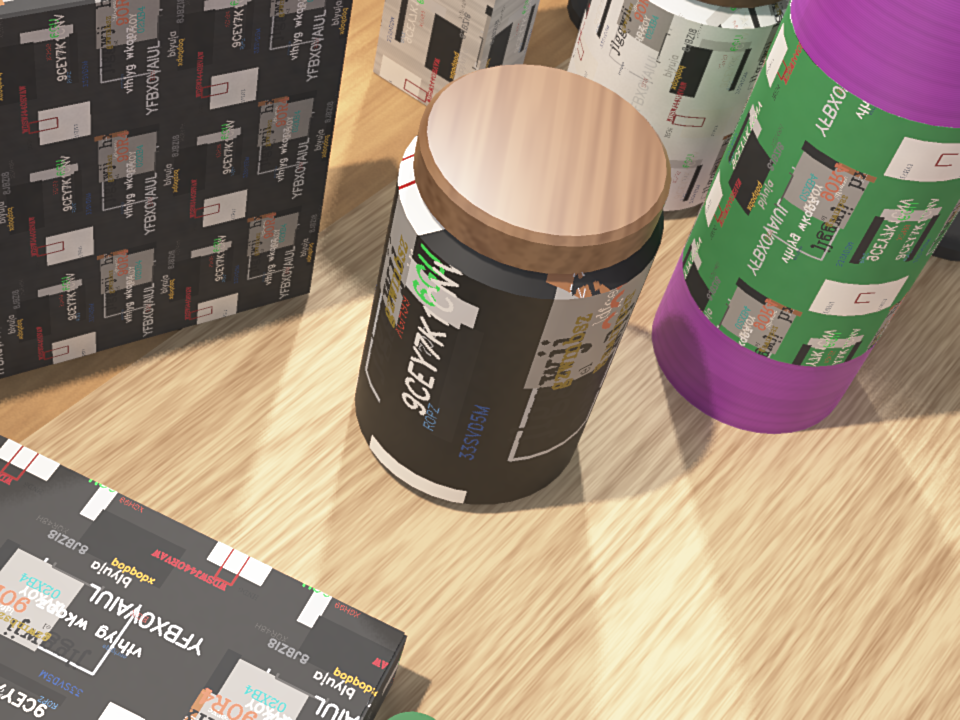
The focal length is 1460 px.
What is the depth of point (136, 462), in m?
0.471
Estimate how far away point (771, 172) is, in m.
0.452
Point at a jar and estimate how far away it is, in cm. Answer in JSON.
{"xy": [507, 279], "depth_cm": 39.8}
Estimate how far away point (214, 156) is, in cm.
45.0
